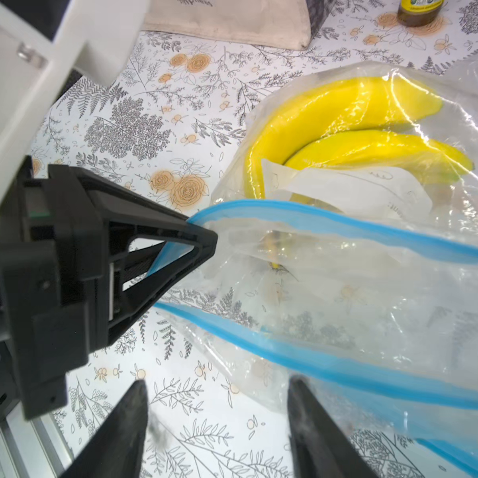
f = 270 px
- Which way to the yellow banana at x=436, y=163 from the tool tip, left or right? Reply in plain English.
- Relative to the gripper, the yellow banana at x=436, y=163 is on the right.
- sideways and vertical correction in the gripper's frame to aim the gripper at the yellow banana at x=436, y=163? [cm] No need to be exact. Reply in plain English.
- To center the yellow banana at x=436, y=163 on the tool axis, the gripper moves 18 cm to the right and 4 cm up.
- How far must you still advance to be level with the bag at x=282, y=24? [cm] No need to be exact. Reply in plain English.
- The forward offset of the bag at x=282, y=24 from the gripper's fingertips along the gripper's pointing direction is 39 cm.
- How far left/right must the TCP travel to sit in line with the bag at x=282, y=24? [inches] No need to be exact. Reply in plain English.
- The off-center distance of the bag at x=282, y=24 from the gripper centerline is 4 in to the right.
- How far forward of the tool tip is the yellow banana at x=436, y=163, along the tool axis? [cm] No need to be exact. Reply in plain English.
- For the fingertips to be even with the yellow banana at x=436, y=163, the arm must advance 16 cm.
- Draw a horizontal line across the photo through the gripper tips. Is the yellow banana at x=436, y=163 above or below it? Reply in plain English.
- The yellow banana at x=436, y=163 appears above the gripper tips in the photo.
